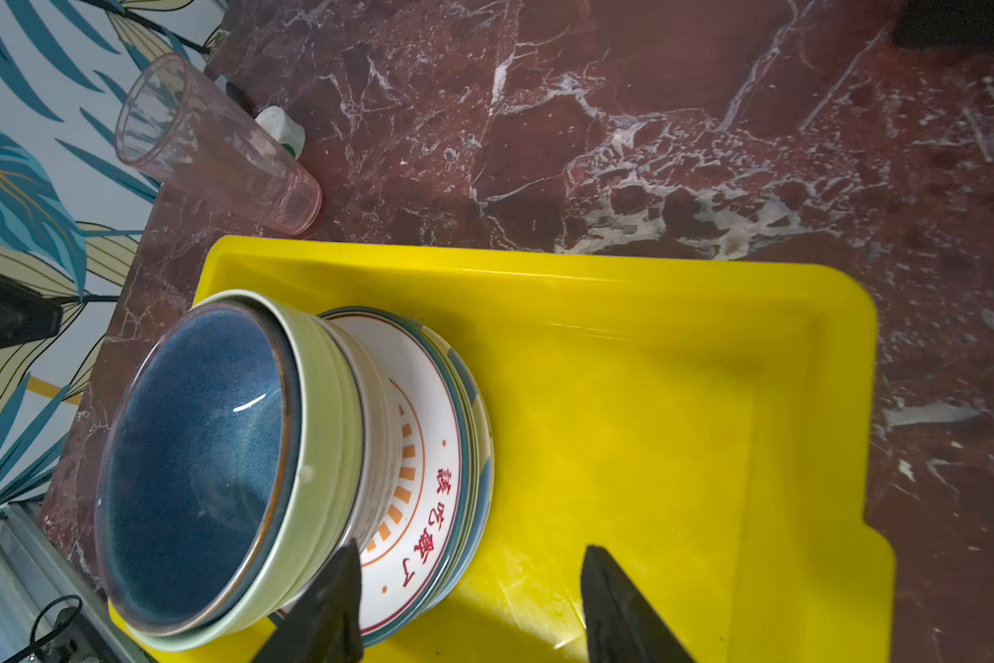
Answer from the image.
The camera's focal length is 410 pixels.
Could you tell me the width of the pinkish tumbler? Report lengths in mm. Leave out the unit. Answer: 73
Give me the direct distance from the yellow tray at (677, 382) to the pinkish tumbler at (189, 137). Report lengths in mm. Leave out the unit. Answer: 356
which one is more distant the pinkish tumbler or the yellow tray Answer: pinkish tumbler
